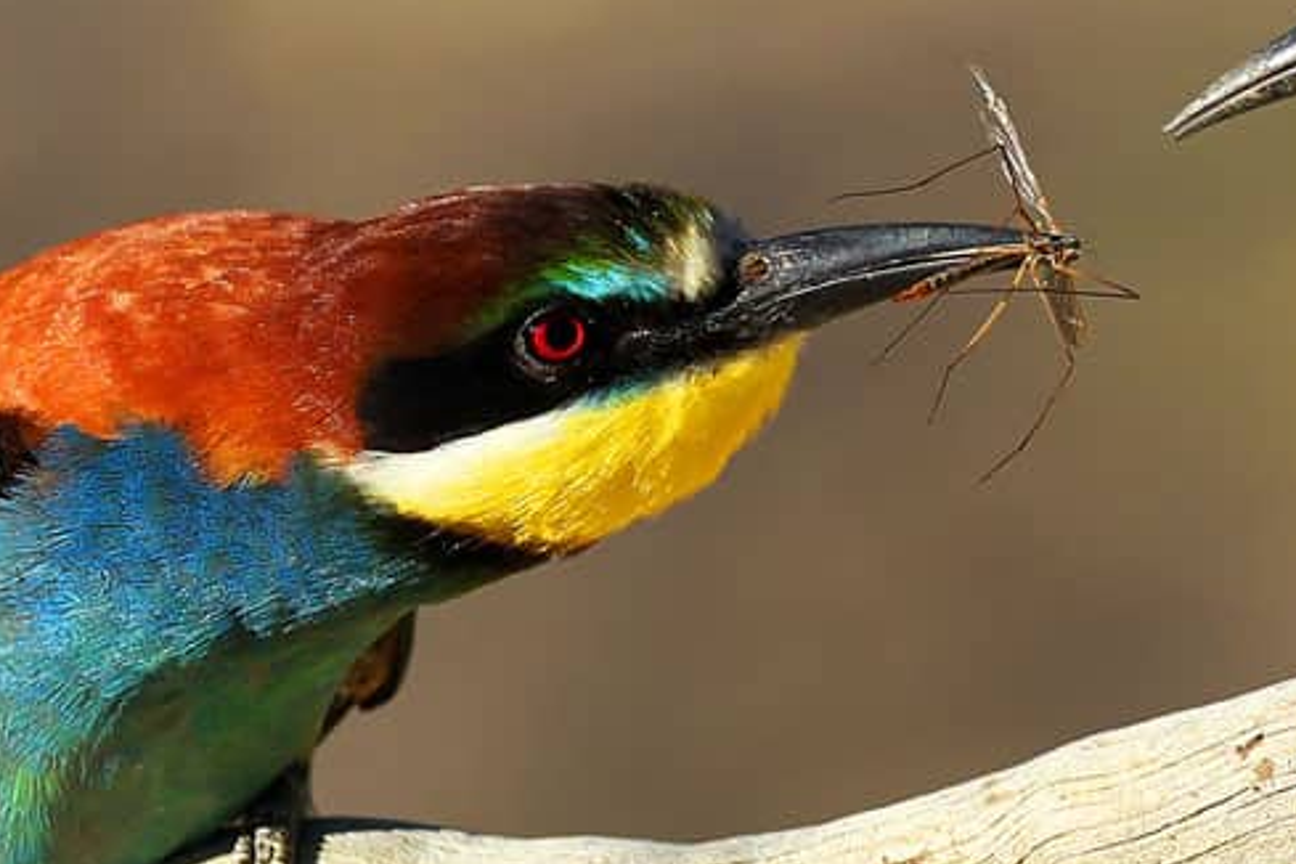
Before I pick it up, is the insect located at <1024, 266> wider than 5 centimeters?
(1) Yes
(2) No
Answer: 2
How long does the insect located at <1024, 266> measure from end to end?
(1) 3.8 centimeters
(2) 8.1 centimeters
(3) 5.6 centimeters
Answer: 1
